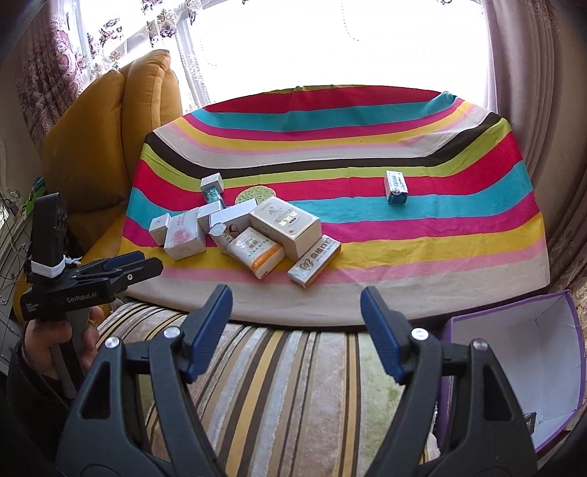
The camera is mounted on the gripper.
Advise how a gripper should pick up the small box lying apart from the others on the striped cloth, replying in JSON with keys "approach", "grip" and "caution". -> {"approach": "come down from above with the jaws open", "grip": "close gently on two opposite sides of the box", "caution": "avoid crushing the box or pinching the cloth beneath it"}
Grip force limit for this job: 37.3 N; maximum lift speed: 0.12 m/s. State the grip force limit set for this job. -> The grip force limit is 37.3 N.
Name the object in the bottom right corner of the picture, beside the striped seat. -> It is an open bin with a purple rim and a pale inside.
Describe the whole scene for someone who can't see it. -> A brightly striped cloth is draped over a piece of furniture in front of a bright window with curtains, and a group of small boxes and other items lies on it. Black gripper fingers reach in from the bottom, and a person's hand holds another black device at the left. A purple-rimmed bin stands at the lower right, and mustard-yellow cushions are at the upper left.
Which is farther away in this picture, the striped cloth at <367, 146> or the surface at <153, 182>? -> The striped cloth at <367, 146>.
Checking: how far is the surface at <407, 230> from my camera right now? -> About 32.5 centimeters from the camera.
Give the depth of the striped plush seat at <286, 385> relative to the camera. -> 16.6 centimeters.
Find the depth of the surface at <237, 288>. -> It's roughly 30.0 centimeters from the lens.
